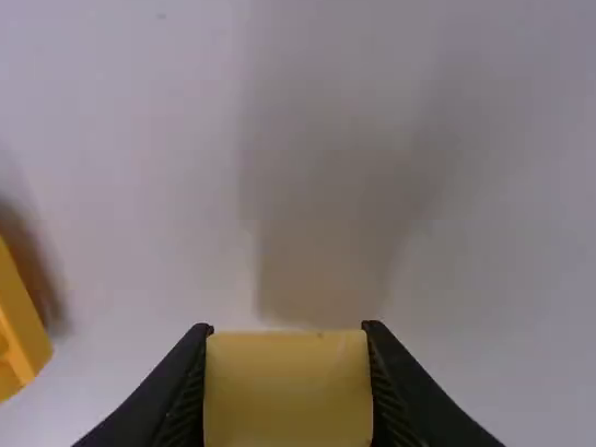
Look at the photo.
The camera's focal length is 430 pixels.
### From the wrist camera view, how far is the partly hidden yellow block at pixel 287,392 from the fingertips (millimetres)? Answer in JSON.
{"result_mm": 16}

